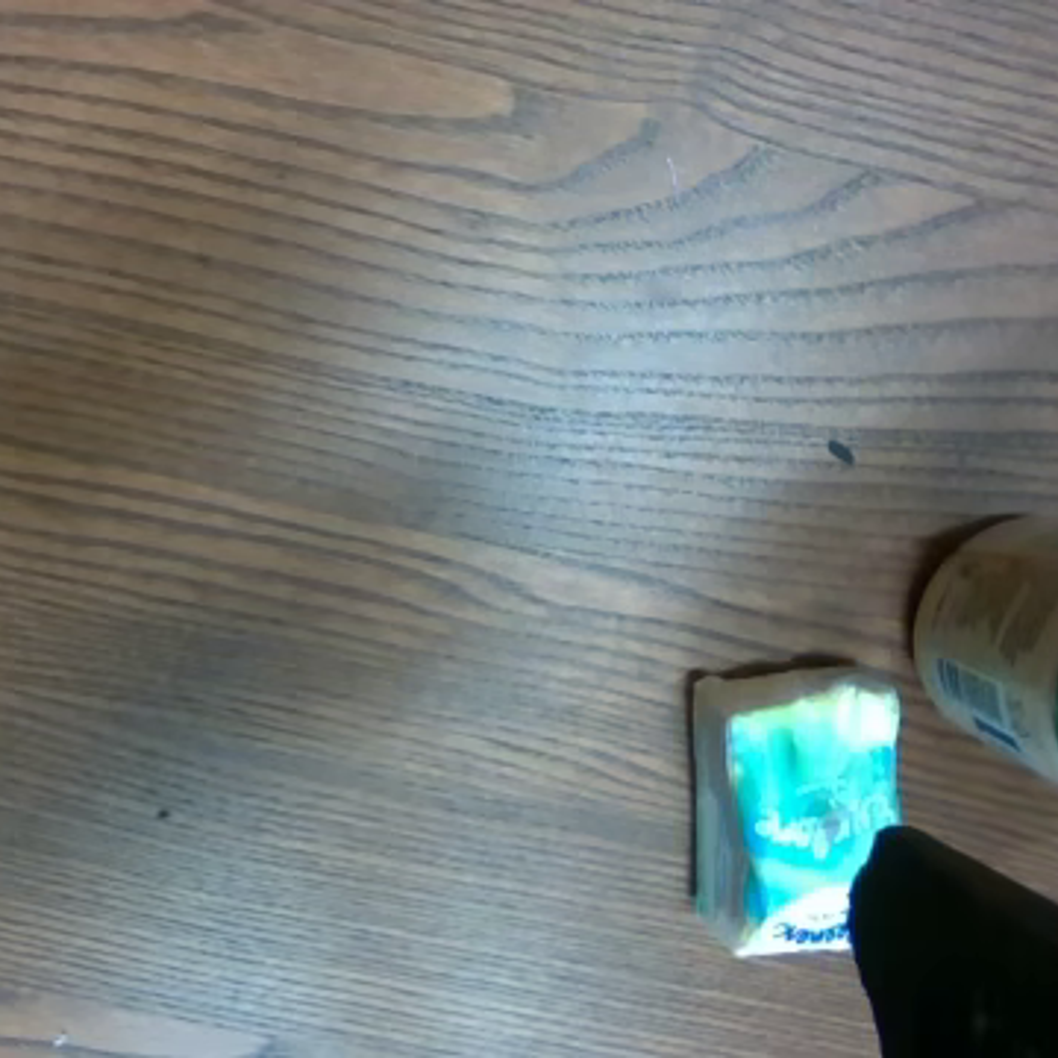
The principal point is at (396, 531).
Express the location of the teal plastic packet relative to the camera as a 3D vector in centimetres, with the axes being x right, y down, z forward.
(10.4, 5.2, 24.9)
